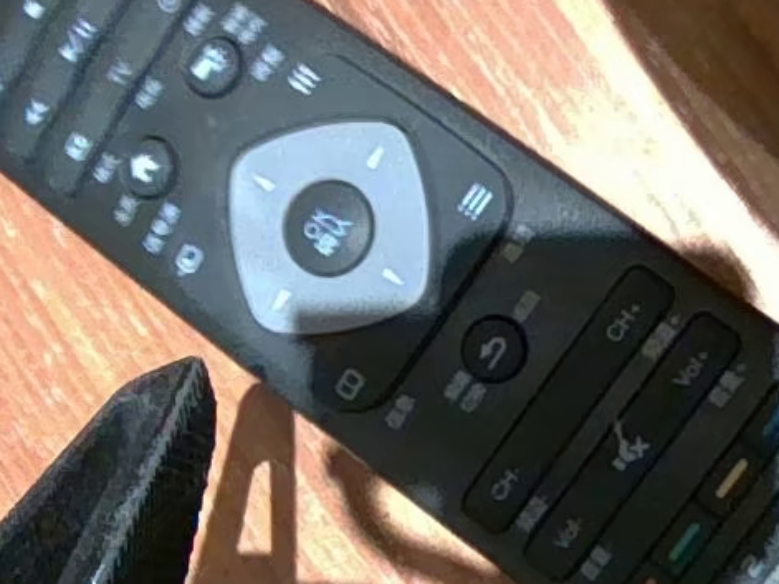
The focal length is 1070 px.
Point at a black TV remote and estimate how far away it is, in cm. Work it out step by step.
Position in the image: (642, 449)
Endpoints: (423, 504), (629, 222)
Span in the image = sqrt((629 - 423)^2 + (504 - 222)^2) = 349 px
Real span ≈ 5.1 cm
Distance from the camera = focal length * real span / span in the image = 1070 * 5.1 / 349 = 15.6 cm
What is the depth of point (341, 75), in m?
0.159
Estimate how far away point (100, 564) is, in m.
0.086
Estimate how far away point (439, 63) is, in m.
0.167
